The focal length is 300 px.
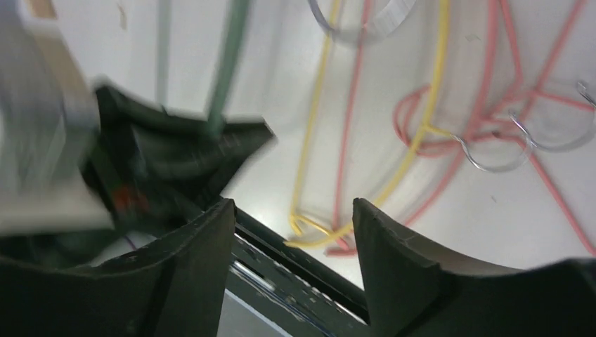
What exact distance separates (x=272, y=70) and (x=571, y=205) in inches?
12.44

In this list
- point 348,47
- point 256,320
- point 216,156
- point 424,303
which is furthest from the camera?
point 256,320

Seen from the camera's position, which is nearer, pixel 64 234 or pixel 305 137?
pixel 64 234

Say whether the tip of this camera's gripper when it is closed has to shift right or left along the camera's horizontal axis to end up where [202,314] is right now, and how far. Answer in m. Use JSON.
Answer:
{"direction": "left", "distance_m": 0.029}

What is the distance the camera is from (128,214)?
15.1 centimetres

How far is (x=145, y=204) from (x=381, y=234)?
0.121 m

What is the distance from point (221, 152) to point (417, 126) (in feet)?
0.659

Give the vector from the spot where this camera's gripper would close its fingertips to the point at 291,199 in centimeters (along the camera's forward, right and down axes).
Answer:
(24.1, -0.5, 2.2)

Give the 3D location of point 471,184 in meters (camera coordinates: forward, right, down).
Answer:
(0.297, 0.172, 0.014)

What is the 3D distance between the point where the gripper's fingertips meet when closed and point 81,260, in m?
0.115

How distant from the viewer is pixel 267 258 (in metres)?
0.444

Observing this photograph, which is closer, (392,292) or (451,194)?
(392,292)

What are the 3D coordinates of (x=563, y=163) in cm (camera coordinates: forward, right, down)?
(26.1, 23.2, -0.6)

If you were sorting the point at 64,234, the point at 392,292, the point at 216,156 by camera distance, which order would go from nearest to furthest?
the point at 392,292 → the point at 64,234 → the point at 216,156

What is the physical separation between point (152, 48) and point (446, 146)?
374mm

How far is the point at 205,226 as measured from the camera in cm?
10.4

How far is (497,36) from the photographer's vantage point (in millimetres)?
248

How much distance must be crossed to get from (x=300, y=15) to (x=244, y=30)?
6.6cm

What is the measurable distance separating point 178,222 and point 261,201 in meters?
0.229

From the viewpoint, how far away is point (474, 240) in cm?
31.5

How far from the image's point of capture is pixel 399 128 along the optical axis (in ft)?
1.003

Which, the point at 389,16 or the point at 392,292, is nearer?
the point at 392,292

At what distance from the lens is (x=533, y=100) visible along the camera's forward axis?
0.254 m

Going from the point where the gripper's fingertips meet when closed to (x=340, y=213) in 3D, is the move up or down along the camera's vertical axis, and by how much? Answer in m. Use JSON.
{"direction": "down", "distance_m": 0.036}

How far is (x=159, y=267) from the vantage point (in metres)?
0.069

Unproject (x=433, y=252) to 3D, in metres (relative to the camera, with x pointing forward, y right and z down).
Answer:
(0.081, 0.037, 0.022)

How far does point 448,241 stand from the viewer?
326 millimetres
